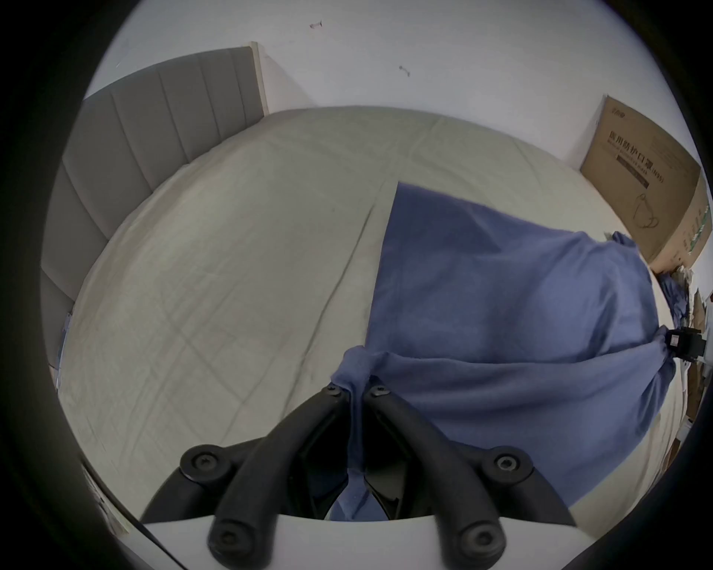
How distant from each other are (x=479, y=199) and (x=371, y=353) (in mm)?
238

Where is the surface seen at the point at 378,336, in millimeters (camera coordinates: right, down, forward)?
(13, 32, 131)

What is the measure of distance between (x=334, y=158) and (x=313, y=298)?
25.2cm

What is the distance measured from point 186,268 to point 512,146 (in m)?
0.826

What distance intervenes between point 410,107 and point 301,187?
75.1 centimetres

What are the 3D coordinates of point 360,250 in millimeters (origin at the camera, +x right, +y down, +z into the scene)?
(3, -30, 177)

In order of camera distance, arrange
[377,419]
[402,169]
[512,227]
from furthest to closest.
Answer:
[402,169] → [512,227] → [377,419]

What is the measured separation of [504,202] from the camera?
0.230 meters

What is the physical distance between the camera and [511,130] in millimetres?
560

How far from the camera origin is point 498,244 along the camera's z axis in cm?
17.1

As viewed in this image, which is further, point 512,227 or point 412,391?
point 512,227

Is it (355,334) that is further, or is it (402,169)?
(402,169)

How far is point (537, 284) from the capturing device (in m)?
0.144

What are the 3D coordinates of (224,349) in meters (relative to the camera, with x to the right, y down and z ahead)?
(-0.095, 0.046, 0.128)

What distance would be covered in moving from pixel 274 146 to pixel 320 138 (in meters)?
0.096

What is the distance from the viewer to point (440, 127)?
0.444 metres

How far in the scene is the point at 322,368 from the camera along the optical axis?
0.402ft

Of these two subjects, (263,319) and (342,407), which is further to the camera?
(263,319)

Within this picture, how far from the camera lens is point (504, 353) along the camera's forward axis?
0.385ft

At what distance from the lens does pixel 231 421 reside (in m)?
0.100

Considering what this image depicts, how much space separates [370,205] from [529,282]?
175 mm

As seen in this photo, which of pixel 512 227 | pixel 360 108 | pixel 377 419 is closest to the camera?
pixel 377 419

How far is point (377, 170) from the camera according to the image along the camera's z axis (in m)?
0.262
